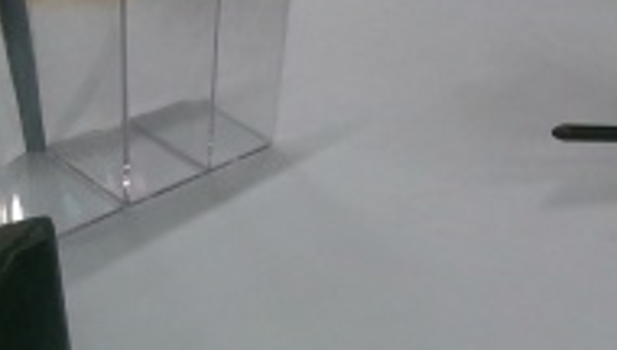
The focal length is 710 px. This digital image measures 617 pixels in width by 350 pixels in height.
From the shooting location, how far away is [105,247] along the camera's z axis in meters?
0.25

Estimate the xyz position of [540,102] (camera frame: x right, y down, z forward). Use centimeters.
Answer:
(13.3, -4.2, 40.3)

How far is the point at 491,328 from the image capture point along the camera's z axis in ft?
0.77

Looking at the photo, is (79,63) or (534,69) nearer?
(79,63)

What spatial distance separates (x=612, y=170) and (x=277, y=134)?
16.6 cm

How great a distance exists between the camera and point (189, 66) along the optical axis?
0.26m

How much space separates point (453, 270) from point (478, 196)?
5.8 cm

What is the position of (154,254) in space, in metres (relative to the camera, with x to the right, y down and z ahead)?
(-0.054, 0.028, 0.249)

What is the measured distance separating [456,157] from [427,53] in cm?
13.0

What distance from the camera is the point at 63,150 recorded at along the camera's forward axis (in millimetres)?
233

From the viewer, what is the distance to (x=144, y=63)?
24.2 cm

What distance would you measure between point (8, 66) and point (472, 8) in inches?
16.01

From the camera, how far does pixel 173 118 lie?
0.867 ft

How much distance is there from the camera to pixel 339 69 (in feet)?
1.33

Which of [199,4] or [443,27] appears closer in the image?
[199,4]

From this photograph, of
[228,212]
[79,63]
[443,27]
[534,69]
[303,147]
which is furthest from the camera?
[443,27]

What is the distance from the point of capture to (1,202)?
0.23m

